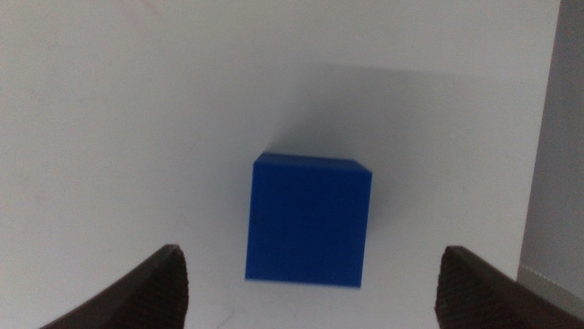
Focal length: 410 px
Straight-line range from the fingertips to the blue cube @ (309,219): 50 mm.
